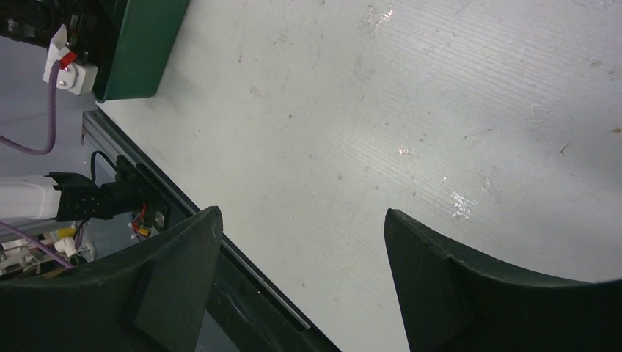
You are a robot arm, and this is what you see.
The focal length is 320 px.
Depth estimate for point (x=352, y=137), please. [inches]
Roughly 12.9 in from the viewpoint.
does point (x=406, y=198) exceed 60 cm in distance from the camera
No.
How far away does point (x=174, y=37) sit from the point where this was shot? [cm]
Looks like 47.5 cm.
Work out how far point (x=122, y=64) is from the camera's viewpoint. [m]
The depth is 0.447 m.
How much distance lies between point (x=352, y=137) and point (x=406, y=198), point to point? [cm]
8.2 cm
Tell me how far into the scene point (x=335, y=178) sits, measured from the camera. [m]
I'd say 0.350 m.
